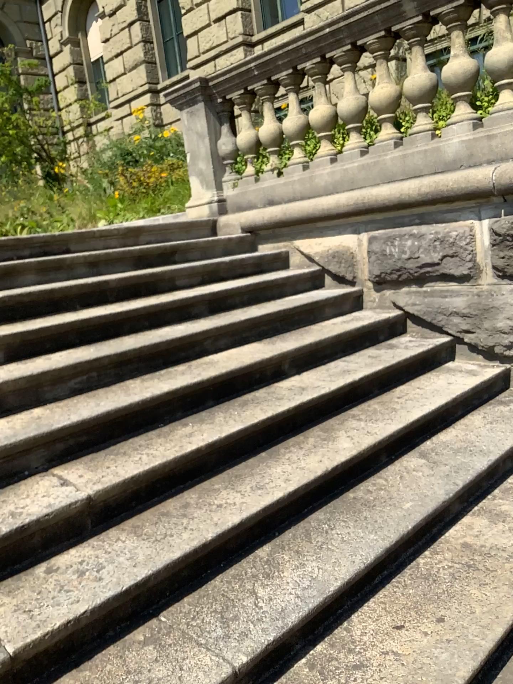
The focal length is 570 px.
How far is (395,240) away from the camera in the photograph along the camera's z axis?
3.39m

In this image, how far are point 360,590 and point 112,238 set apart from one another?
282 cm

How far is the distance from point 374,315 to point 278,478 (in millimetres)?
1464

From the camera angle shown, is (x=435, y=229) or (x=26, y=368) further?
(x=435, y=229)

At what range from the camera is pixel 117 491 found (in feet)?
6.20

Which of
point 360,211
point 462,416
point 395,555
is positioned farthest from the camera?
point 360,211

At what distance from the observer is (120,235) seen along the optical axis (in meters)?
3.89

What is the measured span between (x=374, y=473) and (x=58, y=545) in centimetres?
122

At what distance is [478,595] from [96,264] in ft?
8.92

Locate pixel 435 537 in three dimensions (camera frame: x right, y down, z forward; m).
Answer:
(0.66, 0.74, 2.09)

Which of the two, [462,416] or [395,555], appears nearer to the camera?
[395,555]

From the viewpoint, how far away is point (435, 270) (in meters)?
3.32

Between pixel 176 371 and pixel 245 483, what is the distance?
2.48 feet

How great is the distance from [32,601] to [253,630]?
58 centimetres

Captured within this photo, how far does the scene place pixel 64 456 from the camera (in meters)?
2.09

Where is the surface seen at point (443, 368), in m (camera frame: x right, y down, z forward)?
(1.03, 0.19, 3.13)

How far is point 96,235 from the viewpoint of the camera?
3.83 meters

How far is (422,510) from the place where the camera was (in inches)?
80.7

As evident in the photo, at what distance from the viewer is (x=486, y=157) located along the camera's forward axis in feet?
10.3

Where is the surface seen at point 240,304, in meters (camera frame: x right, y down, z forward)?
(-0.09, -0.18, 3.47)

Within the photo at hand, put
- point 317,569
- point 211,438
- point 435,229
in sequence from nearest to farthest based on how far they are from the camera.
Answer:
point 317,569
point 211,438
point 435,229

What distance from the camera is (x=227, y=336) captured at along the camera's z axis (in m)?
3.12
